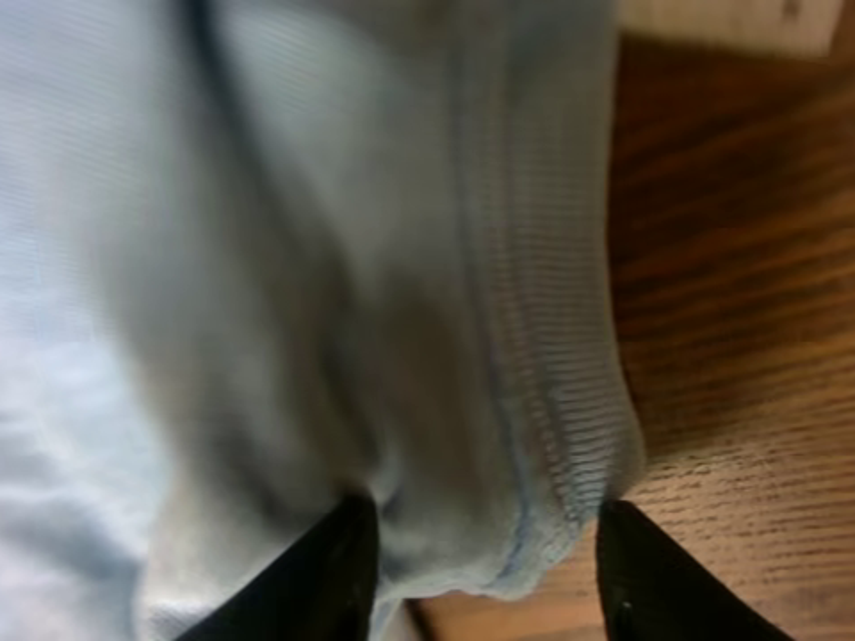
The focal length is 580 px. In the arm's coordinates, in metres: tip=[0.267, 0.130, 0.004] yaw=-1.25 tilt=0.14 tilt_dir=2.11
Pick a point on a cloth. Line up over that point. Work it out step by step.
Cloth: at (234, 340)
Going straight down, the gripper lands at: (489, 497)
Gap right in the picture: about -0.046 m
Gap up in the picture: about 0.025 m
Picture right, in the arm's axes = (cos(yaw), sin(yaw)) = (cos(-1.25), sin(-1.25)) = (0.315, -0.949)
Picture up, in the arm's axes = (-sin(yaw), cos(yaw)) = (0.949, 0.315)
Move = gap right * picture right + gap up * picture up = -0.046 * (0.315, -0.949) + 0.025 * (0.949, 0.315) = (0.009, 0.052) m
Target = tip + move = (0.267, 0.130) + (0.009, 0.052) = (0.276, 0.182) m
Distance to move = sqrt(0.009^2 + 0.052^2) = 0.053 m
Already lined up (within 0.02 m)? 0.053 >= 0.02, so no
